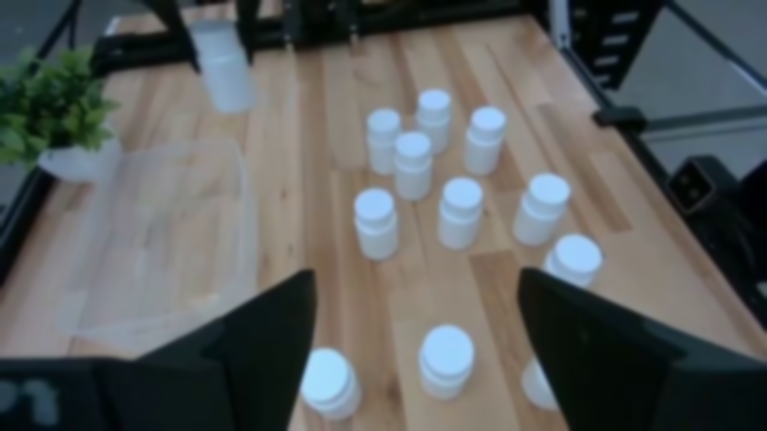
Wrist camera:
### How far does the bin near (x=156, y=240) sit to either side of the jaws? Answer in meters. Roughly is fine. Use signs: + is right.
-0.27

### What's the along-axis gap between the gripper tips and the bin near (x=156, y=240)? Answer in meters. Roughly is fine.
0.30

